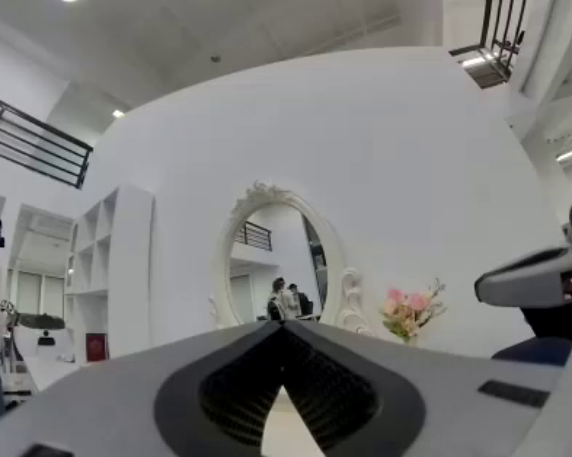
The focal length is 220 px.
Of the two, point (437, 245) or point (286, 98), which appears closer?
point (437, 245)

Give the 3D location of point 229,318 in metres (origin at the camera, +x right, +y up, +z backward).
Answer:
(-0.229, -0.369, -0.856)

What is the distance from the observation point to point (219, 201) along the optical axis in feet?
3.539

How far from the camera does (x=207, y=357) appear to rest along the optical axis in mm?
70

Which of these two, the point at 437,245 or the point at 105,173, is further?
the point at 105,173

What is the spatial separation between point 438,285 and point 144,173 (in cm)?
197.8

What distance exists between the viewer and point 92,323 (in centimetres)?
122.3

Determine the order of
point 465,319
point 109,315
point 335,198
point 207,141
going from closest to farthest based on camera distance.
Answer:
point 465,319, point 335,198, point 109,315, point 207,141

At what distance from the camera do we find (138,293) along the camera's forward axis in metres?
1.121

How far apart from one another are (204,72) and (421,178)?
5.196m

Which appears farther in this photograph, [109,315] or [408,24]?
[408,24]

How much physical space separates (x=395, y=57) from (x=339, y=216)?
0.867m

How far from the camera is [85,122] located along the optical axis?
307.2cm

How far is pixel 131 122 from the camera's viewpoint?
213.5 centimetres

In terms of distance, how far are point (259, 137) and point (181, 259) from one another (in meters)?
0.775

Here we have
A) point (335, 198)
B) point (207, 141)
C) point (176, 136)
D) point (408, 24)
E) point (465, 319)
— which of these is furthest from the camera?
point (408, 24)

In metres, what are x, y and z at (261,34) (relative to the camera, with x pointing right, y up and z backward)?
(-0.488, 3.928, -3.451)

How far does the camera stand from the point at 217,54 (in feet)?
12.113

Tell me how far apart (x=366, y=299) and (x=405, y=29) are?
5201 mm

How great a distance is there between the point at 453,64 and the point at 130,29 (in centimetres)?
505.3

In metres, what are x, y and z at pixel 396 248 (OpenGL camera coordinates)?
(0.356, -0.067, -0.668)

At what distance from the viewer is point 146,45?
2995 millimetres

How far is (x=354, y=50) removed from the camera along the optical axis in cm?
94.9
